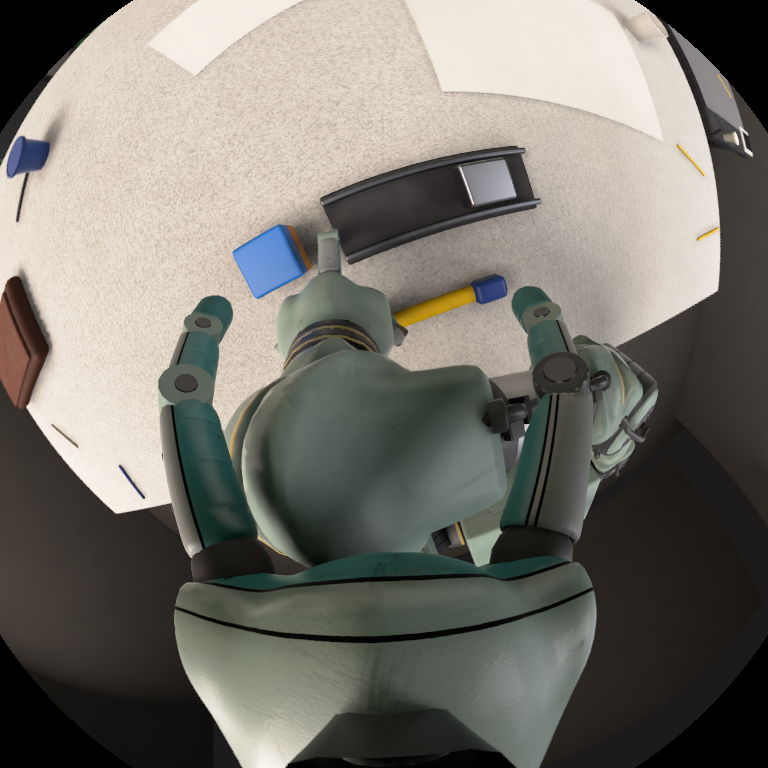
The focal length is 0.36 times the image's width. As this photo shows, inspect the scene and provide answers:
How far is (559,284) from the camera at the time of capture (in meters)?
0.333

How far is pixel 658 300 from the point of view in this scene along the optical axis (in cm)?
34.9

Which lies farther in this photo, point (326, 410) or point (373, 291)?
point (373, 291)

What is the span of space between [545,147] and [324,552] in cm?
45.9

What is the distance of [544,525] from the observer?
1.71 inches

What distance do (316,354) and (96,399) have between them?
0.616 m

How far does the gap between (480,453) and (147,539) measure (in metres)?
3.112

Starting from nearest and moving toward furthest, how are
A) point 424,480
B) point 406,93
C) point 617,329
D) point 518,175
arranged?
point 424,480
point 406,93
point 518,175
point 617,329

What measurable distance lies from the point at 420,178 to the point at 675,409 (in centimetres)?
353.3

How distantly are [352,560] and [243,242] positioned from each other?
13.86 inches

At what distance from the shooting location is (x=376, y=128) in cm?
21.9

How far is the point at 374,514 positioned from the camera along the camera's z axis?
0.251 feet

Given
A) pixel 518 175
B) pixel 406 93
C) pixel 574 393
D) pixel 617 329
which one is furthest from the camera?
pixel 617 329

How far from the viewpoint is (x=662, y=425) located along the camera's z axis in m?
1.892

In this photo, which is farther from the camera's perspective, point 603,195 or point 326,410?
point 603,195

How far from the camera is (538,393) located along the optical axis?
0.232 ft

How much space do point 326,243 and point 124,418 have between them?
1.770 feet

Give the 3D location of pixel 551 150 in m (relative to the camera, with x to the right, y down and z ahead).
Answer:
(0.226, -0.316, 0.228)

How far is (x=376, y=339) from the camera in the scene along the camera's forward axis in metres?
0.179

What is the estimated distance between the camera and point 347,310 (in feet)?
0.552

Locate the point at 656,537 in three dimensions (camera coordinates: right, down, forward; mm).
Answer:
(3222, 1815, 1740)

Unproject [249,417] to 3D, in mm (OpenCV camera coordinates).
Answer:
(-46, 12, 87)

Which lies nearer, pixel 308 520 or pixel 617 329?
pixel 308 520
